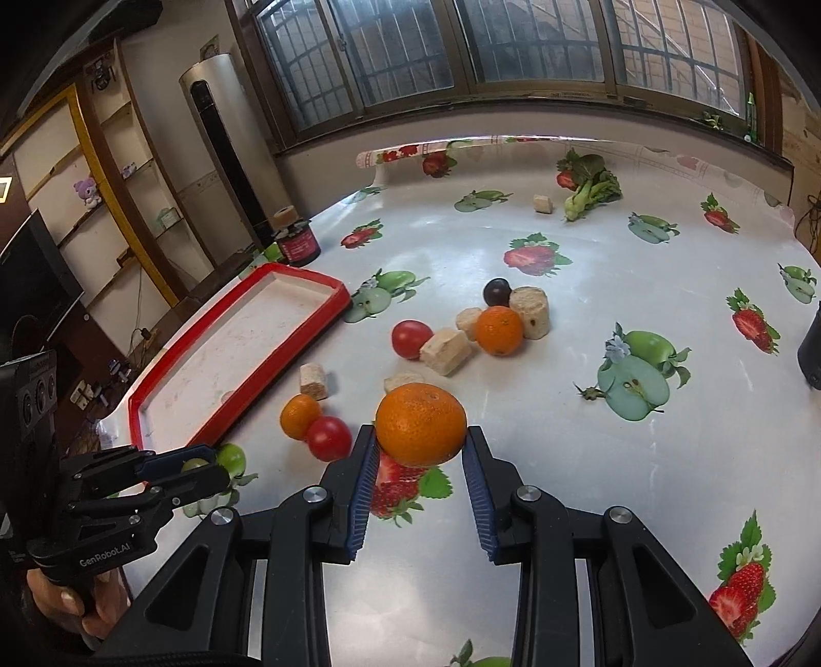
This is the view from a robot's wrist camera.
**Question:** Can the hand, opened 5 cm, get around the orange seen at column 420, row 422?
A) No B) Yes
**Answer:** B) Yes

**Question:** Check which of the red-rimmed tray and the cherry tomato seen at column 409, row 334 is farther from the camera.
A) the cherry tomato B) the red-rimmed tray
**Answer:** B) the red-rimmed tray

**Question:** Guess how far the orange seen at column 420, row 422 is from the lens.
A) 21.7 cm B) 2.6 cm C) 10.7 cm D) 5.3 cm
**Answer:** C) 10.7 cm

